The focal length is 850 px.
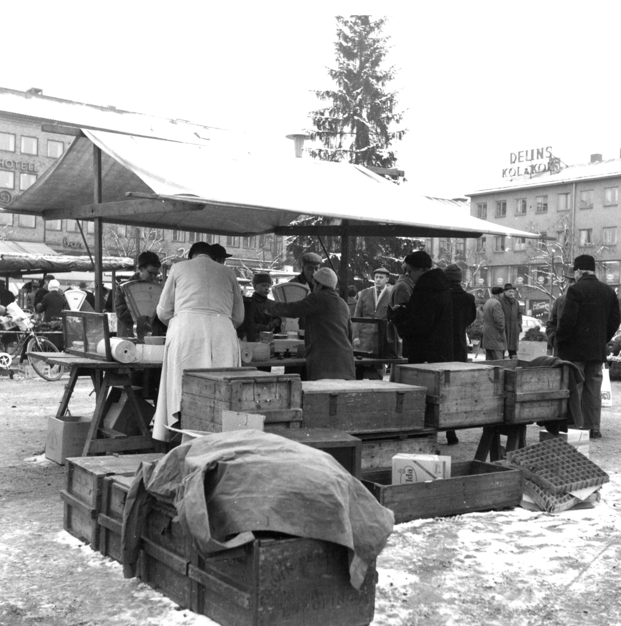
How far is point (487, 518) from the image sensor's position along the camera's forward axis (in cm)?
559

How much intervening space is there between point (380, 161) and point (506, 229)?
25743mm

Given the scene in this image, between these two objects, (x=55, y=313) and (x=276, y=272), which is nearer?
(x=55, y=313)

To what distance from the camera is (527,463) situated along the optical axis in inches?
240

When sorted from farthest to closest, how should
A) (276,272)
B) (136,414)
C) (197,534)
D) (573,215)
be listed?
(573,215) → (276,272) → (136,414) → (197,534)

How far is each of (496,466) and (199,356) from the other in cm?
230

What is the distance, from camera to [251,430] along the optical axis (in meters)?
3.89

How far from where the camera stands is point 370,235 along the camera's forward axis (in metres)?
9.05

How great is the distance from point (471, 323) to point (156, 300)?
3.36 metres

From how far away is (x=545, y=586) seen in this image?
169 inches

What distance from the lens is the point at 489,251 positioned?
62344 mm

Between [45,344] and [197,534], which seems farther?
[45,344]

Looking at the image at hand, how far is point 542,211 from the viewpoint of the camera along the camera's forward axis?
58.4 meters

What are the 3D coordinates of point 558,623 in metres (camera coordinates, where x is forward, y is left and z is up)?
(3.82, -1.12, -1.39)

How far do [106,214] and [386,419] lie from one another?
9.22ft

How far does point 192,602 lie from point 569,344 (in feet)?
20.6

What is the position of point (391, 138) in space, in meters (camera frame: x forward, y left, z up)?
(33.62, -3.20, 6.88)

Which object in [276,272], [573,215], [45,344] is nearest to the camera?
[45,344]

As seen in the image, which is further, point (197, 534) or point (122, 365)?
point (122, 365)

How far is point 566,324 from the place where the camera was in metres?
8.95

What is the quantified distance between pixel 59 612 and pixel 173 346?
9.16 ft

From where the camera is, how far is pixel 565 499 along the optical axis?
231 inches

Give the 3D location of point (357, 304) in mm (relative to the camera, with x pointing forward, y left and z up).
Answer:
(13320, -735, 135)
